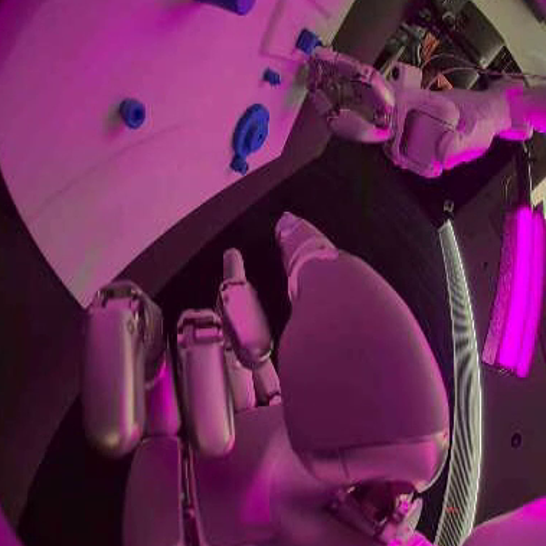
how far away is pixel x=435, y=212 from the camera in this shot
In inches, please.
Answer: 70.7 inches
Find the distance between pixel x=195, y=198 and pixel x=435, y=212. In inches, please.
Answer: 103.7 inches
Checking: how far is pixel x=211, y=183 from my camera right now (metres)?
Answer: 0.246 metres
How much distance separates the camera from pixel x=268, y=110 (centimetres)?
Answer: 24.2 centimetres
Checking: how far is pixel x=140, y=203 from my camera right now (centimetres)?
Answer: 15.4 centimetres
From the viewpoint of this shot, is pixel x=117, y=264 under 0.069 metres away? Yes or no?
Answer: no
